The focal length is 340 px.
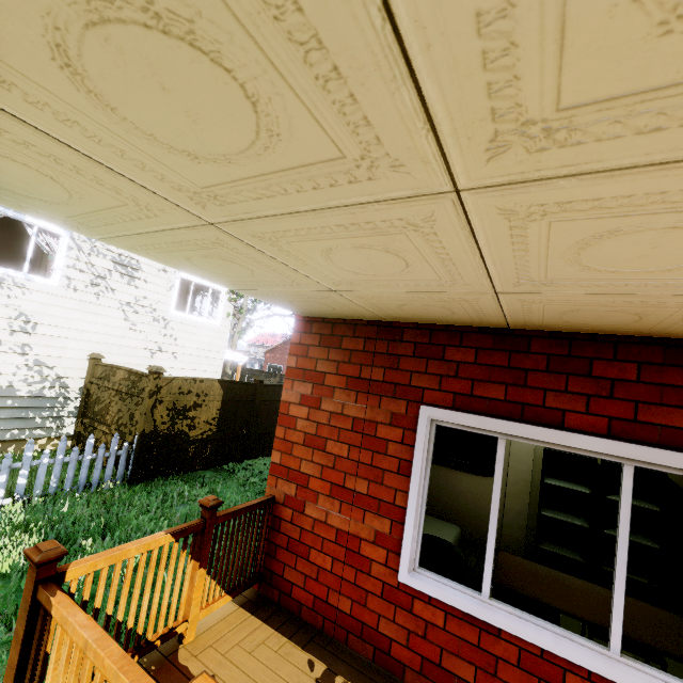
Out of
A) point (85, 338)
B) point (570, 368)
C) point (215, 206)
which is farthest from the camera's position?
point (85, 338)

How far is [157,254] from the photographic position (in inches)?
80.7

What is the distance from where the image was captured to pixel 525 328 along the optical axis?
2543 millimetres

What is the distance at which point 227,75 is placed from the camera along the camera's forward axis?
0.66 meters

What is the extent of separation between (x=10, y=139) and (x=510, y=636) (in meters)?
3.63

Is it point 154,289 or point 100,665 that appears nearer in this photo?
point 100,665

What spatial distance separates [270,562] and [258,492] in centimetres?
495

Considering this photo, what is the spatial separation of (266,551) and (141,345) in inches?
350

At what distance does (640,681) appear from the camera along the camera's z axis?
199 centimetres

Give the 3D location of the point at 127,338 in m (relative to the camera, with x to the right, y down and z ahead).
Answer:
(-6.23, -0.08, 9.95)

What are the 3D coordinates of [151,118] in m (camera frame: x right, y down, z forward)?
(-0.46, -0.54, 0.82)

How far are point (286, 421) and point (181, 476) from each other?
6188 millimetres

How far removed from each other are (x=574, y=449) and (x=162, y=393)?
786 centimetres

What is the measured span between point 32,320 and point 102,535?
5.70 m

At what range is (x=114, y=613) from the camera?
12.9 feet

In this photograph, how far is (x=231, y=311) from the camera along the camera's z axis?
43.0 ft

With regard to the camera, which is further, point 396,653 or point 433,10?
point 396,653

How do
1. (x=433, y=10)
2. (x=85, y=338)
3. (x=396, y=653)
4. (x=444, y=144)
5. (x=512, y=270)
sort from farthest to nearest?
1. (x=85, y=338)
2. (x=396, y=653)
3. (x=512, y=270)
4. (x=444, y=144)
5. (x=433, y=10)

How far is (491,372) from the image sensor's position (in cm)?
265

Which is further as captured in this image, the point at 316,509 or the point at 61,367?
the point at 61,367

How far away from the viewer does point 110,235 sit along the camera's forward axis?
1810 millimetres

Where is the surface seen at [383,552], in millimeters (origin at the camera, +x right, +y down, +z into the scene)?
(352, 1759, 2850)

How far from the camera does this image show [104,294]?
30.5ft
